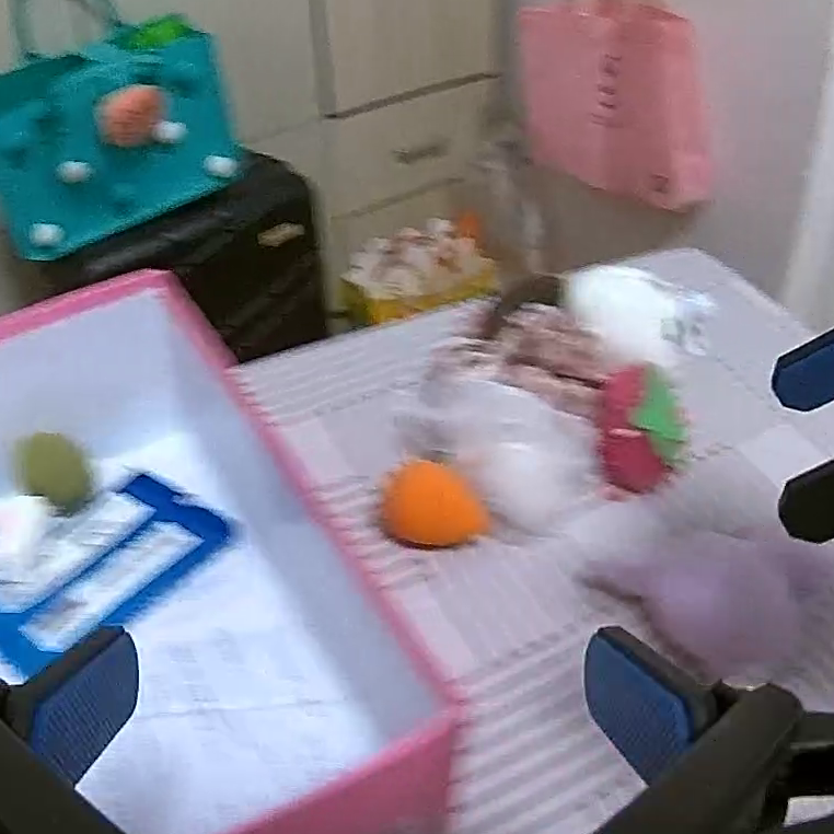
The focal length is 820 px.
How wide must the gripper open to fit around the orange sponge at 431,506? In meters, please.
Approx. 0.048 meters.
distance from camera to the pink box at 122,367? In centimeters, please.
Approx. 42.2 centimeters.
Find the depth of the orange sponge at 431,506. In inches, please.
Approx. 15.2 inches.
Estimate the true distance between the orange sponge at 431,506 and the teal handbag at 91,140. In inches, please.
Approx. 26.5 inches.
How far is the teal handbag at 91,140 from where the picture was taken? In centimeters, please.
Approx. 84.0 centimeters.
